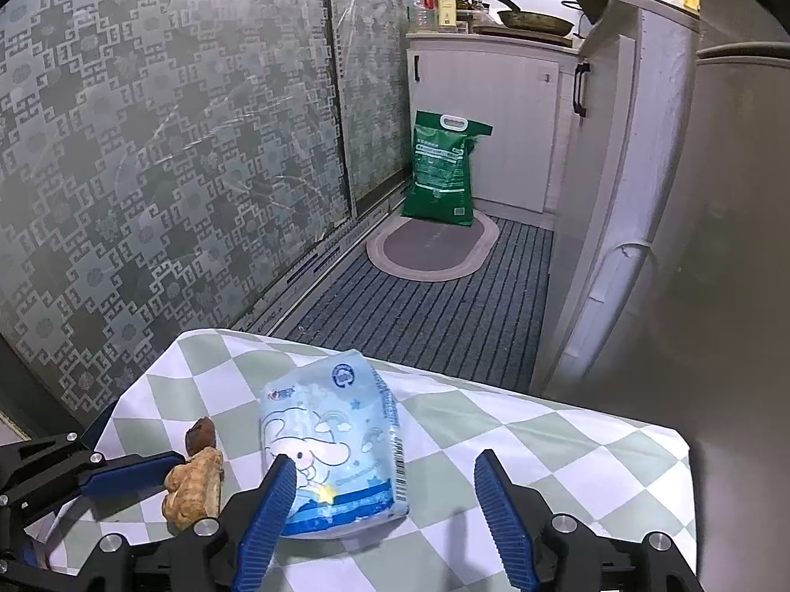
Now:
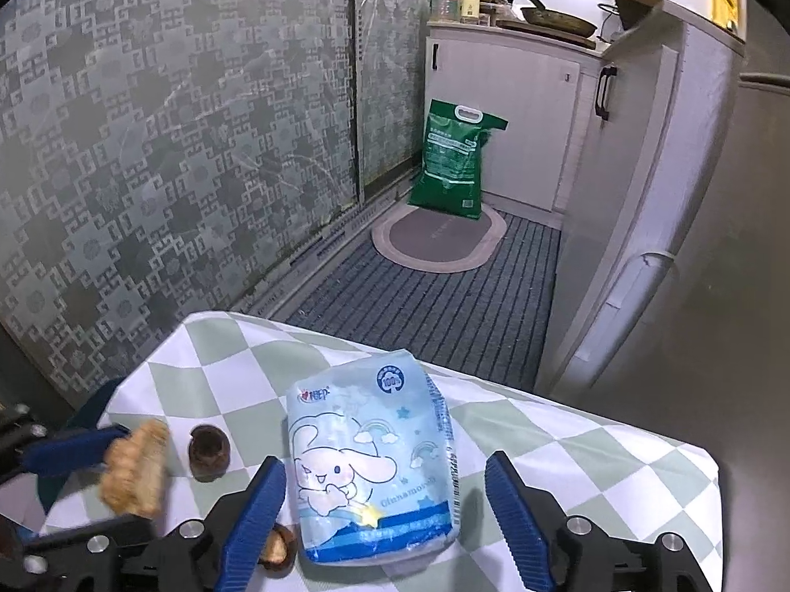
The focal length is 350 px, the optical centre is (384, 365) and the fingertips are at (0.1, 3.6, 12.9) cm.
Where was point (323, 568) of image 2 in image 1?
[286, 540]
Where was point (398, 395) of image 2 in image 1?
[350, 389]
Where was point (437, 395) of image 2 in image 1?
[384, 387]
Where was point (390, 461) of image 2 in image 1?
[344, 446]
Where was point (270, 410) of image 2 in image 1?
[249, 410]
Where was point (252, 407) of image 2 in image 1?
[235, 408]
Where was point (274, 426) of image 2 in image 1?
[252, 424]
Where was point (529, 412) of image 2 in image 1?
[479, 401]
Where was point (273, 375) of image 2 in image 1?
[252, 379]
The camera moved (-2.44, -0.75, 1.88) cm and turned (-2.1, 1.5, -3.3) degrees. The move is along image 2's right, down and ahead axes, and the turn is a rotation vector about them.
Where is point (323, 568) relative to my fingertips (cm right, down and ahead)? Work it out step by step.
Same point in image 1: (286, 540)
Lens distortion: too large to triangulate
Depth: about 11.6 cm
Right of the camera: about -2.4 cm
Down from the camera: about 7.7 cm
Offset = (right, down, depth) - fingertips = (-2.4, 7.7, 11.6) - (0.1, 3.6, 12.9) = (-2.5, 4.1, -1.3) cm
Is that point where the fingertips would close? no
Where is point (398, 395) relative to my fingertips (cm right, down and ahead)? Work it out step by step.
Same point in image 1: (350, 389)
Lens distortion: small
Without the rotation = (350, 389) rotated by (2.1, -1.5, 3.3) degrees = (340, 374)
Shift in x = 340 - 398 = -58 px
Pixels from centre = 340 - 384 = -44 px
Depth = (focal length * move right - pixels from centre * move ahead) / shift = (350 * (-2.44) - (-44) * 1.88) / (-58) = (-854 - (-82.72)) / (-58) = -771.28 / (-58) = 13.3 cm
Right of the camera = (x - centre x) * depth / focal length = (398 - 384) * 13.3 / 350 = 0.5 cm
Down from the camera = (y - centre y) * depth / focal length = (395 - 365) * 13.3 / 350 = 1.1 cm
Offset = (right, down, depth) - fingertips = (0.5, 1.1, 13.3) - (0.1, 3.6, 12.9) = (0.4, -2.5, 0.4) cm
Is that point where the fingertips would close? no
